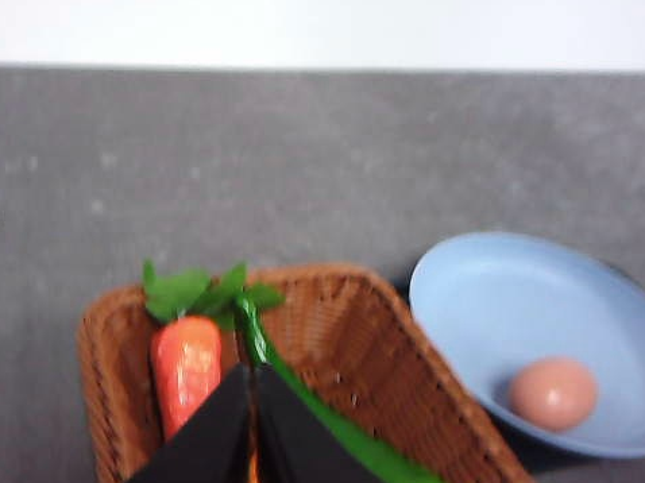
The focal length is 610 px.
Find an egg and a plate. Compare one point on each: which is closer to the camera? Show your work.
Egg: at (553, 393), depth ≈ 38.0 cm
Plate: at (502, 300), depth ≈ 49.5 cm
Compare the depths: 38.0 < 49.5
Closer: egg
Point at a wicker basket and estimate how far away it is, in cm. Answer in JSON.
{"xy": [343, 327], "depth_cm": 40.9}
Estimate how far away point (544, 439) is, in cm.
36.9
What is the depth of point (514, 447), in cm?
39.4
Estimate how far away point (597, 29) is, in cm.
94.2
